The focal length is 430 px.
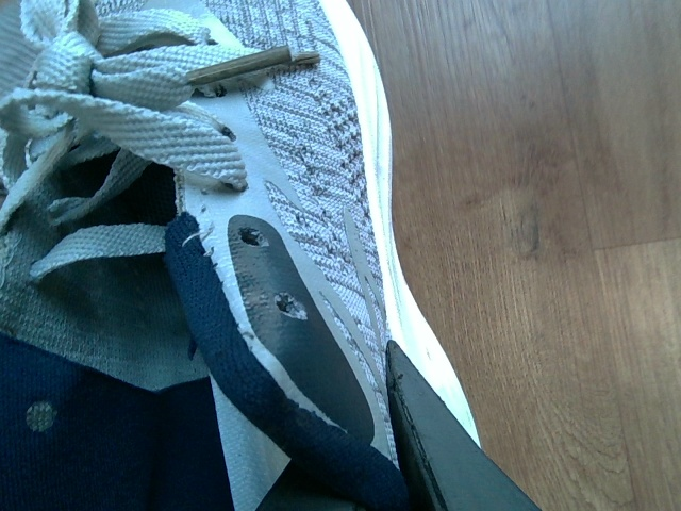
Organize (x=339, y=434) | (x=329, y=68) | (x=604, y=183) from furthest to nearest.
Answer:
(x=604, y=183)
(x=329, y=68)
(x=339, y=434)

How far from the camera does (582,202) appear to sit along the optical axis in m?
0.231

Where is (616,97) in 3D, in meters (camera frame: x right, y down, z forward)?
(0.150, -0.088, 0.227)

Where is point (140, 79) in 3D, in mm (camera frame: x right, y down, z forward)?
(-37, -34, 79)

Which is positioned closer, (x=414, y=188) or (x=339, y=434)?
(x=339, y=434)

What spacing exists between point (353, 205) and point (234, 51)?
0.044 m

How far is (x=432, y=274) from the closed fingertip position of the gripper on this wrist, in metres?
0.152

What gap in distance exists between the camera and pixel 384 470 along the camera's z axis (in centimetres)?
6.2

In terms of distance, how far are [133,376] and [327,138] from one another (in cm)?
7.5

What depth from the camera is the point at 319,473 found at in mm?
58

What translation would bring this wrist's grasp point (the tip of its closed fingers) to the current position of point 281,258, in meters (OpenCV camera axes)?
(-0.018, -0.023, -0.030)

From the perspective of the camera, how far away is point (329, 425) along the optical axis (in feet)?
0.197

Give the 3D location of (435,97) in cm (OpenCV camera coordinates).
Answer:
(5.5, -9.4, 24.4)

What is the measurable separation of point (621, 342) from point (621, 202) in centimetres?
7.6

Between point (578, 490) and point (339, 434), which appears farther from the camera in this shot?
point (578, 490)

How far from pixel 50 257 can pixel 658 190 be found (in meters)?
0.271

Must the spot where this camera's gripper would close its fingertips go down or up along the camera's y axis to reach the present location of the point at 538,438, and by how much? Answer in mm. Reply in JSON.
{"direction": "down", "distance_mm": 78}

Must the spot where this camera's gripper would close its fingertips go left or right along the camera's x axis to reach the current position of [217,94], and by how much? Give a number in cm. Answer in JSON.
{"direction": "left", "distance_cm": 3.4}

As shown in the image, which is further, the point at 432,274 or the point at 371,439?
the point at 432,274

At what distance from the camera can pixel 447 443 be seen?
0.067 m

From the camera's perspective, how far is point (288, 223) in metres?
0.081

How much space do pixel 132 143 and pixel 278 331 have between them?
1.65 inches

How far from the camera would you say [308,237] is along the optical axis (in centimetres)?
8.3

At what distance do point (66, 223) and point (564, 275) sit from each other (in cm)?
23.3

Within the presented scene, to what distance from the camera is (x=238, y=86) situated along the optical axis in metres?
0.095

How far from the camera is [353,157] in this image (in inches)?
4.34

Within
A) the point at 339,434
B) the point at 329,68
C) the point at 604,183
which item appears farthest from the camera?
the point at 604,183
